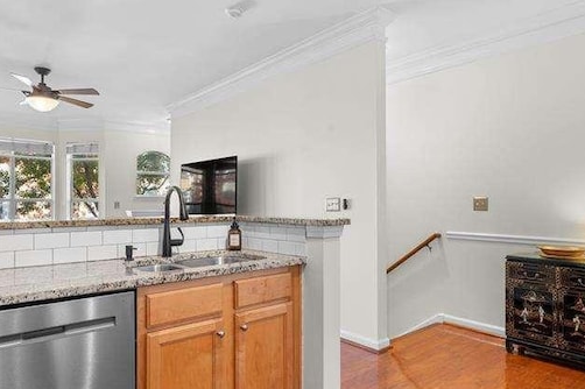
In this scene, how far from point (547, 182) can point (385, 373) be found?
211 cm

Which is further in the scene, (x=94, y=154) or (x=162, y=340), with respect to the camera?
(x=94, y=154)

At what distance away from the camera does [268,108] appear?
15.1 feet

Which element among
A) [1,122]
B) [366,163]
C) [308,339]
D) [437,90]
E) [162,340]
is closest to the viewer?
[162,340]

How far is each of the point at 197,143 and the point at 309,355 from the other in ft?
14.7

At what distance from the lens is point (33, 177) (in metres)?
7.49

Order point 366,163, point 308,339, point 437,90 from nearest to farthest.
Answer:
1. point 308,339
2. point 366,163
3. point 437,90

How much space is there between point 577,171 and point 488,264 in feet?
3.49

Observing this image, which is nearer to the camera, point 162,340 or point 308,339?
point 162,340

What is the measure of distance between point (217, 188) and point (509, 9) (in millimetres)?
3545

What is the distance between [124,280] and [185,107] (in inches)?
202

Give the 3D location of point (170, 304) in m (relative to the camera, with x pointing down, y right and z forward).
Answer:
(0.48, -0.53, 1.68)

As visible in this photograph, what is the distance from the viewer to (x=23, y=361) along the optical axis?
1341 millimetres

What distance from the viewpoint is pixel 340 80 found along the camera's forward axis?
3.68 m

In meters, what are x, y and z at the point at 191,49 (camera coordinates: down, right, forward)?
(-1.54, -1.08, 4.26)

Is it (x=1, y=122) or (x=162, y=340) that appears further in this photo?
(x=1, y=122)

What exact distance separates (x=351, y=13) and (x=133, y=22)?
1927mm

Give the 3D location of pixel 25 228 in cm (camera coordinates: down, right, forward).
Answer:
(16, -125, 179)

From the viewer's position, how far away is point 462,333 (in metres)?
3.74

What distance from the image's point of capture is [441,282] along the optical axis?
410 centimetres

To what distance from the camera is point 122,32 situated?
3779mm

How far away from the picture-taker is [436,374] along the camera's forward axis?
112 inches

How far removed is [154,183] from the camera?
27.4ft
